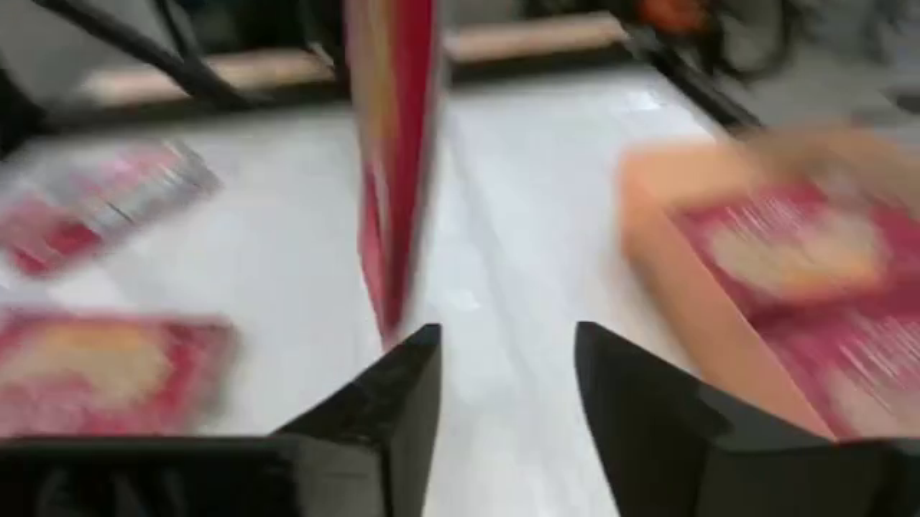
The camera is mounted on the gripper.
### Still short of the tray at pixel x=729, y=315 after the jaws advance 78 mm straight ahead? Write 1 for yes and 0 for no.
1

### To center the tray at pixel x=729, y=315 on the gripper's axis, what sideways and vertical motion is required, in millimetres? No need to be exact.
Right by 121 mm / down by 49 mm.

